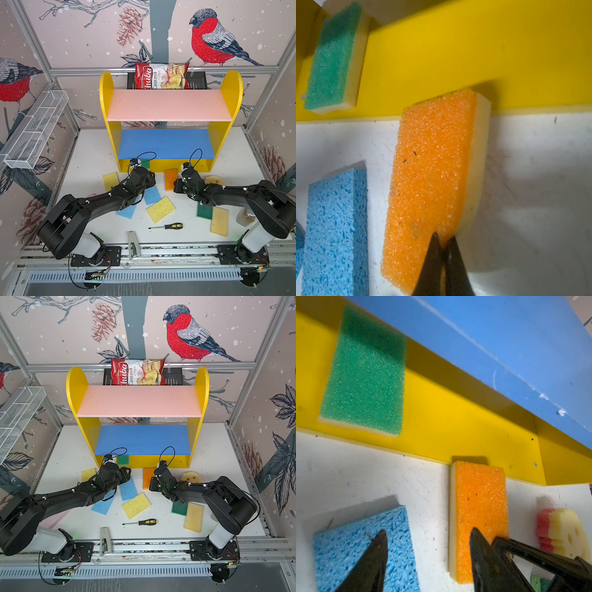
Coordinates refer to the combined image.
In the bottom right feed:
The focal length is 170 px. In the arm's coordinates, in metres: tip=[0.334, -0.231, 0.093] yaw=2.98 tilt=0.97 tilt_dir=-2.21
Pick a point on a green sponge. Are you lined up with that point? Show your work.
Green sponge: pixel (366, 378)
Going straight down, the gripper lands at: (384, 526)
Error right in the image ≈ -0.033 m
Error up in the image ≈ 0.121 m
Image right, in the arm's axes = (cos(yaw), sin(yaw)) = (cos(2.98), sin(2.98)) = (-0.987, 0.161)
Image up, in the arm's axes = (-sin(yaw), cos(yaw)) = (-0.161, -0.987)
Move = error right × image right + error up × image up = -0.033 × (-0.987, 0.161) + 0.121 × (-0.161, -0.987) = (0.013, -0.125) m
New position = tip + move = (0.334, -0.231) + (0.013, -0.125) = (0.347, -0.356) m
Length of the move = √(0.013² + (-0.125)²) = 0.126 m
Lined up (within 0.02 m)? 0.126 ≥ 0.02, so no
